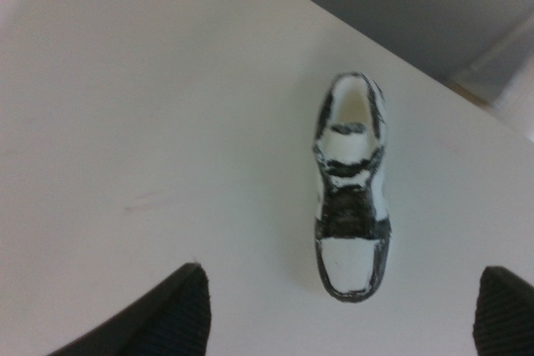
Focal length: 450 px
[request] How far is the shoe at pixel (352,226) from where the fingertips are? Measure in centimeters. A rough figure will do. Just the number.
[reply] 19
